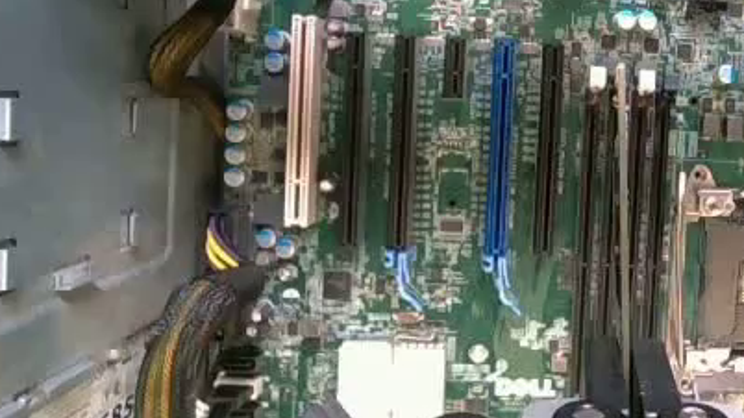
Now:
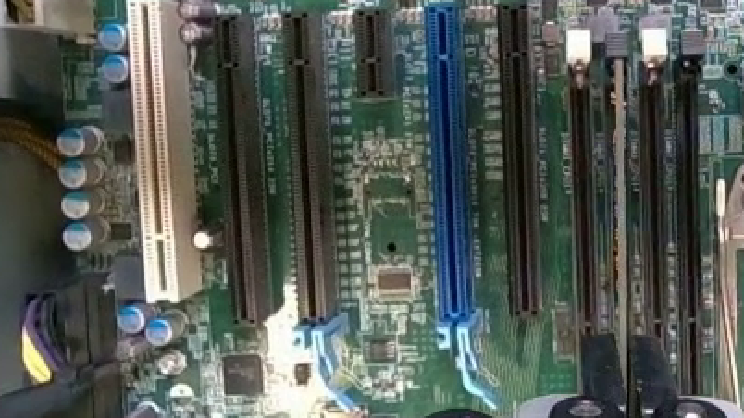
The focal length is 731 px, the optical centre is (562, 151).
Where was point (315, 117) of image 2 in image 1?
[410, 108]
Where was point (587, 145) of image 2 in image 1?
[594, 143]
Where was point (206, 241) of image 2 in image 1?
[328, 186]
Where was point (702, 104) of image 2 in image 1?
[672, 122]
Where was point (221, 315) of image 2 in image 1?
[327, 241]
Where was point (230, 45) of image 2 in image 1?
[359, 53]
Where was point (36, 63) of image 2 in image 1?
[215, 52]
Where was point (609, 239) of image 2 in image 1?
[604, 209]
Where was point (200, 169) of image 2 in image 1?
[322, 137]
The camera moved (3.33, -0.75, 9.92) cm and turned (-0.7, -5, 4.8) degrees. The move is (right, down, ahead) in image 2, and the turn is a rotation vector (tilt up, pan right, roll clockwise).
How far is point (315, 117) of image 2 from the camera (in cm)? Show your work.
In image 1: (410, 108)
Lens distortion: small
With the camera's turn undone = (410, 108) rotated by (0.7, 5, -4.8) degrees = (472, 110)
Parallax in x = 472 - 315 = 157 px
Pixels from centre = 472 - 562 = -90 px
Depth = (focal length * move right - pixels from centre * move ahead) / parallax = (731 * 3.33 - (-90) * 9.92) / 157 = (2434.23 - (-892.8)) / 157 = 3327.03 / 157 = 21.2 cm
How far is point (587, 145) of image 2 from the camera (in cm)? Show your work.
In image 1: (594, 143)
Lens distortion: small
With the camera's turn undone = (594, 143) rotated by (0.7, 5, -4.8) degrees = (657, 129)
Parallax in x = 657 - 587 = 70 px
Pixels from centre = 657 - 562 = 95 px
Depth = (focal length * move right - pixels from centre * move ahead) / parallax = (731 * 3.33 - 95 * 9.92) / 70 = (2434.23 - 942.4) / 70 = 1491.83 / 70 = 21.3 cm
